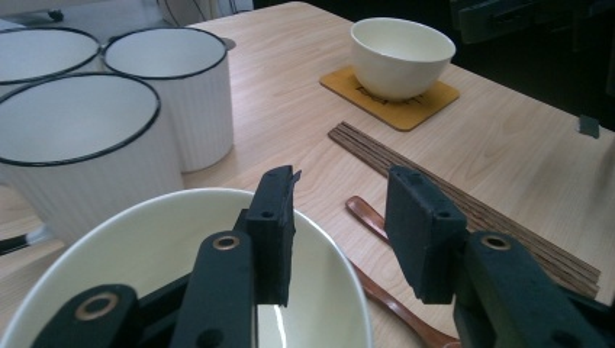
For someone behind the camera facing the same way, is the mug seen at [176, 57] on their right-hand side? no
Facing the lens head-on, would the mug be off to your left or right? right
